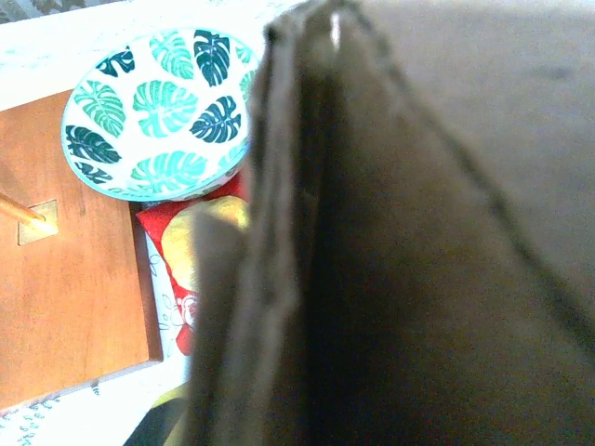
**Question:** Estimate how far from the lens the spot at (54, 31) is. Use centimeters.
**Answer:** 32.7 centimeters.

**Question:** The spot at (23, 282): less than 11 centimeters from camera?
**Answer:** Nope.

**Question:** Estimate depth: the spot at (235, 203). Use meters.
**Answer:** 0.218 meters.

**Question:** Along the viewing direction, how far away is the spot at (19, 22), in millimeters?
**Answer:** 336 millimeters.

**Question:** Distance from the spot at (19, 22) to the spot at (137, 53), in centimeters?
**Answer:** 20.4 centimeters.

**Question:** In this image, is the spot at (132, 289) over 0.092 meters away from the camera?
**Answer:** Yep.

